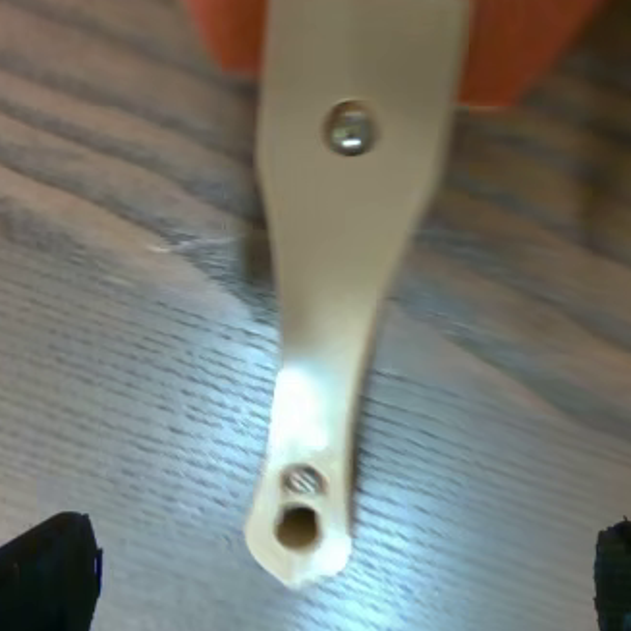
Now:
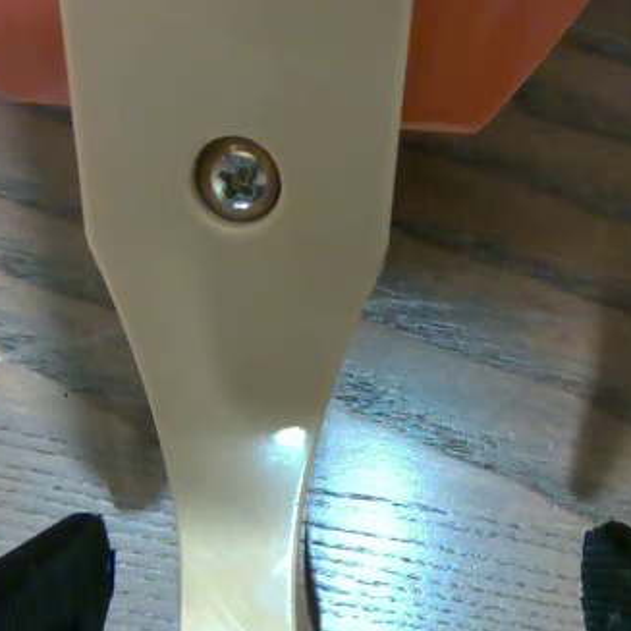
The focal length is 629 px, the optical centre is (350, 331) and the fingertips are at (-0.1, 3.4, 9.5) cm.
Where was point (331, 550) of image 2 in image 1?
[373, 420]
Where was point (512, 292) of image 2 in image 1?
[518, 232]
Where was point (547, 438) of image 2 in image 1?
[536, 344]
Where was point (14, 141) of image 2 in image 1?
[208, 106]
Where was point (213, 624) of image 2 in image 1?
[288, 454]
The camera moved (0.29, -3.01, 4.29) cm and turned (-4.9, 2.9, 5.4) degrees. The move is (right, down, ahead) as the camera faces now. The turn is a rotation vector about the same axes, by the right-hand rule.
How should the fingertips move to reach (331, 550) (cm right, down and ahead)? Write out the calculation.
Same point in image 1: (373, 420)
Lens distortion: small
Corrected for the turn = (373, 420) rotated by (4.9, -2.9, -5.4) degrees = (347, 365)
Disparity in y = 365 - 550 = -185 px
Pixels from centre = 365 - 331 = 34 px
Depth = (focal length * move down - pixels from centre * move ahead) / disparity = (629 * (-3.01) - 34 * 4.29) / (-185) = (-1893.29 - 145.86) / (-185) = -2039.15 / (-185) = 11.0 cm
Right of the camera = (x - centre x) * depth / focal length = (331 - 350) * 11.0 / 629 = -0.3 cm
Down from the camera = (y - centre y) * depth / focal length = (550 - 331) * 11.0 / 629 = 3.8 cm
From the fingertips = (right, down, depth) - fingertips = (-0.3, 3.8, 11.0) - (-0.1, 3.4, 9.5) = (-0.2, 0.4, 1.5) cm
Between the fingers? maybe
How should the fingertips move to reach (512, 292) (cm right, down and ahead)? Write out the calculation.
Same point in image 1: (518, 232)
Lens distortion: small
Corrected for the turn = (518, 232) rotated by (4.9, -2.9, -5.4) degrees = (474, 163)
Disparity in y = 163 - 292 = -129 px
Pixels from centre = 163 - 331 = -168 px
Depth = (focal length * move down - pixels from centre * move ahead) / disparity = (629 * (-3.01) - (-168) * 4.29) / (-129) = (-1893.29 - (-720.72)) / (-129) = -1172.57 / (-129) = 9.1 cm
Right of the camera = (x - centre x) * depth / focal length = (512 - 350) * 9.1 / 629 = 2.3 cm
Down from the camera = (y - centre y) * depth / focal length = (292 - 331) * 9.1 / 629 = -0.6 cm
From the fingertips = (right, down, depth) - fingertips = (2.3, -0.6, 9.1) - (-0.1, 3.4, 9.5) = (2.4, -4.0, -0.4) cm
Between the fingers? no
